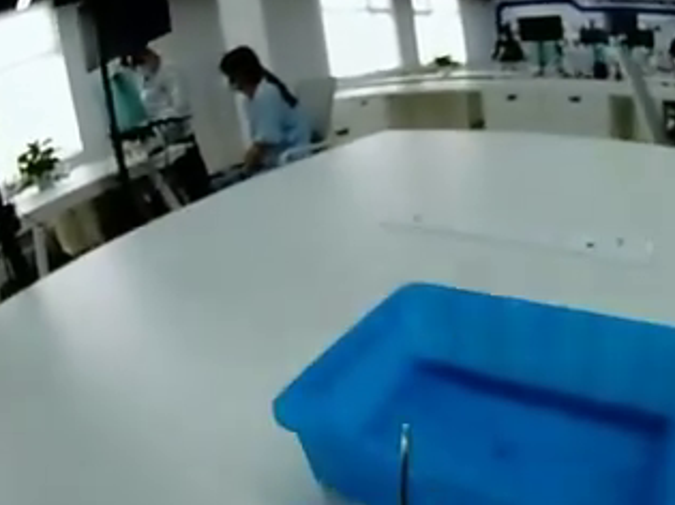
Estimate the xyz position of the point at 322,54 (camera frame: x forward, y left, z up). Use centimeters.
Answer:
(419.4, 18.9, 196.3)

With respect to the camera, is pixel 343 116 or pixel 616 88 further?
pixel 343 116

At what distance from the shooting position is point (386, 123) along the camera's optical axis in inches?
122.00

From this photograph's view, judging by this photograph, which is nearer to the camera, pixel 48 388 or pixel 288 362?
pixel 288 362

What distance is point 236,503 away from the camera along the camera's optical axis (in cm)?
19.5

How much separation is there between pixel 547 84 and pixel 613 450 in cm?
254.7

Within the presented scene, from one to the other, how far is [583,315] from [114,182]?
208.1 cm

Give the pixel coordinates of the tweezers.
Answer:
[403,478]

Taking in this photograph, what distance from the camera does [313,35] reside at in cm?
405.2

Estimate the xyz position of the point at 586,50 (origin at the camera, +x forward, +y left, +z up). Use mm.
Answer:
(4283, -2755, 2423)

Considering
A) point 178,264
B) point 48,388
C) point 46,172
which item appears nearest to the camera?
point 48,388

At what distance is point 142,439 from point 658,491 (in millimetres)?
282

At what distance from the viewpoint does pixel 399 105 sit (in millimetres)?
3151

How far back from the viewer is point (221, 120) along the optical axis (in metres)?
4.687

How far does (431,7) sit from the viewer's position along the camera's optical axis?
5353 millimetres

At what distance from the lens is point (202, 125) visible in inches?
179.38

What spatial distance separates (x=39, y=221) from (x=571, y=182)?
6.529 ft

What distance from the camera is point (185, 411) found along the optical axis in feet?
0.887
